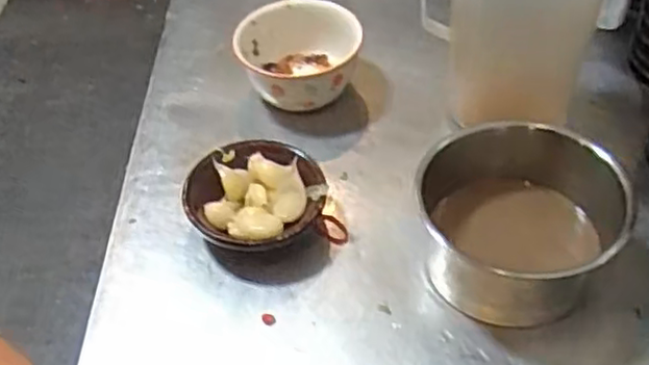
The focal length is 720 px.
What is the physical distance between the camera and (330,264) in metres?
0.609

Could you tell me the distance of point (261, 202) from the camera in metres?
0.627

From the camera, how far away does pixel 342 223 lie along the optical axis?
2.115ft

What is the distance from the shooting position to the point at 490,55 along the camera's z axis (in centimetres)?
74.3

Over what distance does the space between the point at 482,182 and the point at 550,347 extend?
0.160 metres

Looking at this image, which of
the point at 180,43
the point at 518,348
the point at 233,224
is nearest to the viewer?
the point at 518,348

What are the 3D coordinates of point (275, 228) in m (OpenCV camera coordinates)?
(-0.042, 0.039, 0.607)

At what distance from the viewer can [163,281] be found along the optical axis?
1.977 feet

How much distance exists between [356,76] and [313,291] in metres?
0.280

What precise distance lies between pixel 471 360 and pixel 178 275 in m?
0.251

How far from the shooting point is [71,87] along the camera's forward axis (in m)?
2.116

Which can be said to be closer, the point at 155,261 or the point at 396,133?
the point at 155,261

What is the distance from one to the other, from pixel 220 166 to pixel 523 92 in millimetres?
341

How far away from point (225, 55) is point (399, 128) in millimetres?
231

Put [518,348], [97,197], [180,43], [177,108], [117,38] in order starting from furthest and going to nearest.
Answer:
[117,38] > [97,197] > [180,43] > [177,108] > [518,348]

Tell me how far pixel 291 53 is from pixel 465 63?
18.5cm

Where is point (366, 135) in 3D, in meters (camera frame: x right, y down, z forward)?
(0.040, -0.045, 0.709)

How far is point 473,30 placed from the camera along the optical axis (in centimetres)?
71.4

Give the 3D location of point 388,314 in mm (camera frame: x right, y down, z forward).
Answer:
(51, 106, 572)

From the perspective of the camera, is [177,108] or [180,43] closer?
[177,108]

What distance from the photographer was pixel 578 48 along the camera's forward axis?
2.256 feet

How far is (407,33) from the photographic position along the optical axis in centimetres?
80.8

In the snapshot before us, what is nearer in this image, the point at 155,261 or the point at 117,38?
the point at 155,261
